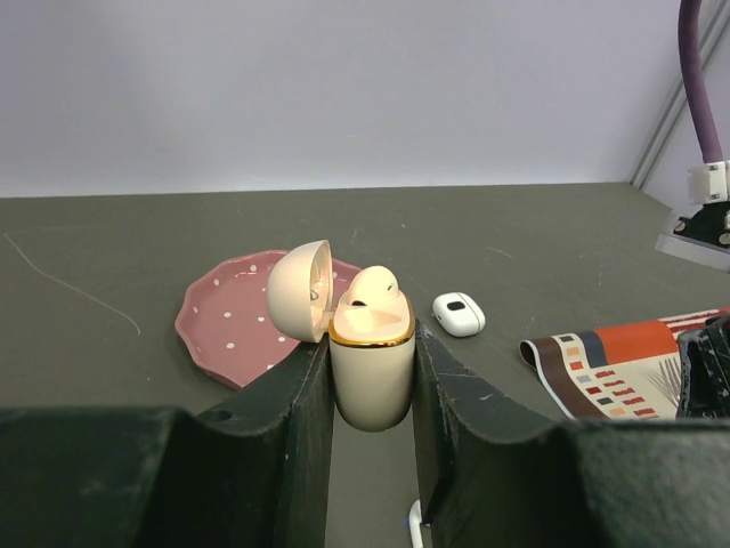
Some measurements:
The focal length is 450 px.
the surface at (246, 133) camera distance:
63 centimetres.
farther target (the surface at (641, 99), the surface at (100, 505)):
The surface at (641, 99).
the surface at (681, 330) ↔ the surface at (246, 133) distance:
59 centimetres.
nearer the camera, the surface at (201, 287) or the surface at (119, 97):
The surface at (201, 287).
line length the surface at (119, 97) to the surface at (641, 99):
87 centimetres.
